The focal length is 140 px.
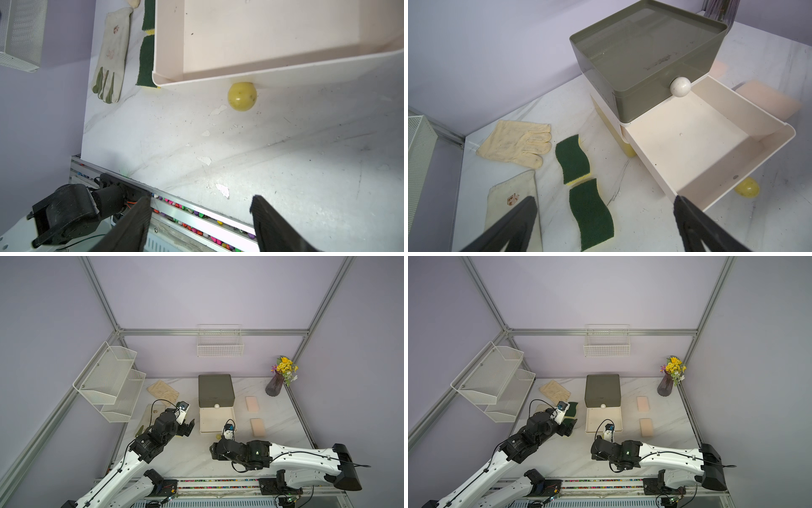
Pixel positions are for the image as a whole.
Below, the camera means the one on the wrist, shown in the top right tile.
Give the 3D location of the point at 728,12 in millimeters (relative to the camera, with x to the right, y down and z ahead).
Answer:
(414, -353, 480)

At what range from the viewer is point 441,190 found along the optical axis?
0.397 meters

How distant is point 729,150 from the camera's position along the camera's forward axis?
0.255m

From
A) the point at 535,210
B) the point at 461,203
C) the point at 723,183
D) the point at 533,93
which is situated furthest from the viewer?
the point at 533,93

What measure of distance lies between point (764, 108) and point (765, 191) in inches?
7.93

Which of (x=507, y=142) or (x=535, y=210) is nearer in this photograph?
(x=535, y=210)

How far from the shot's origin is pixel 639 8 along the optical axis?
31.1 centimetres

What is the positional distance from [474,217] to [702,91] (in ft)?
2.023

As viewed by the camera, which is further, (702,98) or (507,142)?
(507,142)

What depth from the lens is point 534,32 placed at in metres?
0.446

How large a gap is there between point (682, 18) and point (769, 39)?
1.566ft

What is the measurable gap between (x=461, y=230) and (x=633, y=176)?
0.443m

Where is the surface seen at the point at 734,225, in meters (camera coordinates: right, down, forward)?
(0.231, 0.173, 0.257)

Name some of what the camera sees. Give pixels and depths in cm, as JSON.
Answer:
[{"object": "white glove", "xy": [511, 187], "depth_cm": 37.4}, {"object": "marble table", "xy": [648, 229], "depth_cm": 27.7}, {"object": "open cream drawer", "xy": [691, 139], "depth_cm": 27.4}]

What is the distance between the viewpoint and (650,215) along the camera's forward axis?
289 millimetres

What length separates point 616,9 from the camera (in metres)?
0.510

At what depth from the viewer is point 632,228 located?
284 millimetres

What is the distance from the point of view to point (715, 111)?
0.966ft
